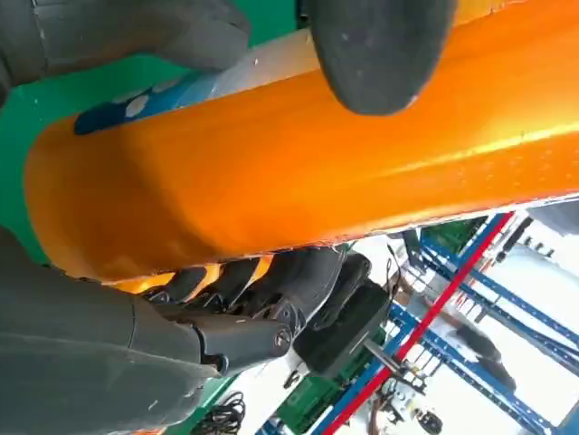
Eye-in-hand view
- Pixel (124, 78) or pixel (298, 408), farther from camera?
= pixel (298, 408)
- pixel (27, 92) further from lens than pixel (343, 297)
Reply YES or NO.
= NO
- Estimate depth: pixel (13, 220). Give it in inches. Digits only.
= 10.1
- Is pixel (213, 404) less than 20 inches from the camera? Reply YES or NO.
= NO
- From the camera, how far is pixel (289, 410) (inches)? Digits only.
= 91.0
